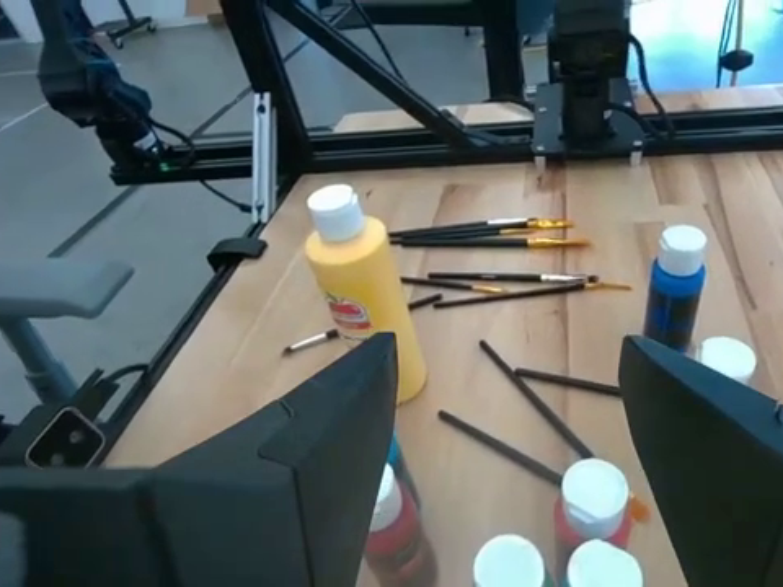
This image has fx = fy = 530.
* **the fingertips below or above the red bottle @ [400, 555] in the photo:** Above.
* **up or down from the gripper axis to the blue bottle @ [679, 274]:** Down.
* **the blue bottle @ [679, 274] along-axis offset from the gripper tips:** 224 millimeters.
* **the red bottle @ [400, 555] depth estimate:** 250 millimeters.
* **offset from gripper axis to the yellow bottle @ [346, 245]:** 80 millimeters to the left and 23 millimeters down.
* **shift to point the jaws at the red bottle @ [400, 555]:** 43 millimeters to the left and 147 millimeters down.
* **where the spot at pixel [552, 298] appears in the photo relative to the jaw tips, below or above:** Above.
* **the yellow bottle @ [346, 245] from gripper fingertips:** 213 millimeters.
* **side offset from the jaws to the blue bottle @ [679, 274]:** 124 millimeters to the right.
